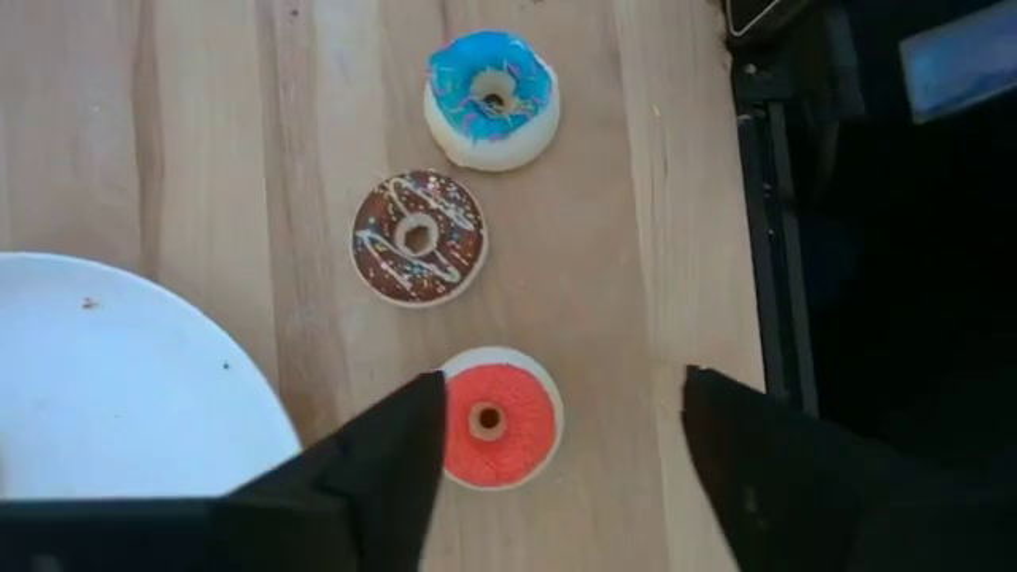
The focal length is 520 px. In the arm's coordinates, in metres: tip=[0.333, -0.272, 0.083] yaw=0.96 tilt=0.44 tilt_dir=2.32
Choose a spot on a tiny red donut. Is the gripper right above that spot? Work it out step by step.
Tiny red donut: pixel (498, 421)
Where the gripper would land: (522, 362)
Offset right in the image ≈ -0.009 m
Offset up in the image ≈ -0.021 m
Image right, in the arm's axes = (cos(yaw), sin(yaw)) = (cos(0.96), sin(0.96)) = (0.574, 0.819)
Image up, in the arm's axes = (-sin(yaw), cos(yaw)) = (-0.819, 0.574)
Move = offset right · image right + offset up · image up = -0.009 · (0.574, 0.819) + (-0.021) · (-0.819, 0.574) = (0.012, -0.019) m
Target = tip + move = (0.333, -0.272) + (0.012, -0.019) = (0.345, -0.291) m
Distance to move = √(0.012² + (-0.019)²) = 0.022 m
Lined up (within 0.02 m)? 0.022 ≥ 0.02, so no
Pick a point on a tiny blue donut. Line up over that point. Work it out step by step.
Tiny blue donut: pixel (493, 99)
Where the gripper would land: (522, 362)
Offset right in the image ≈ -0.011 m
Offset up in the image ≈ 0.094 m
Image right, in the arm's axes = (cos(yaw), sin(yaw)) = (cos(0.96), sin(0.96)) = (0.574, 0.819)
Image up, in the arm's axes = (-sin(yaw), cos(yaw)) = (-0.819, 0.574)
Move = offset right · image right + offset up · image up = -0.011 · (0.574, 0.819) + 0.094 · (-0.819, 0.574) = (-0.083, 0.045) m
Target = tip + move = (0.333, -0.272) + (-0.083, 0.045) = (0.250, -0.227) m
Distance to move = √((-0.083)² + 0.045²) = 0.094 m
Lined up before moving (within 0.02 m)? 0.094 ≥ 0.02, so no
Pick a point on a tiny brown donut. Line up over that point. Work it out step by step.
Tiny brown donut: pixel (418, 239)
Where the gripper would land: (522, 362)
Offset right in the image ≈ -0.036 m
Offset up in the image ≈ 0.043 m
Image right, in the arm's axes = (cos(yaw), sin(yaw)) = (cos(0.96), sin(0.96)) = (0.574, 0.819)
Image up, in the arm's axes = (-sin(yaw), cos(yaw)) = (-0.819, 0.574)
Move = offset right · image right + offset up · image up = -0.036 · (0.574, 0.819) + 0.043 · (-0.819, 0.574) = (-0.056, -0.005) m
Target = tip + move = (0.333, -0.272) + (-0.056, -0.005) = (0.277, -0.277) m
Distance to move = √((-0.056)² + (-0.005)²) = 0.056 m
Lined up before moving (within 0.02 m)? 0.056 ≥ 0.02, so no
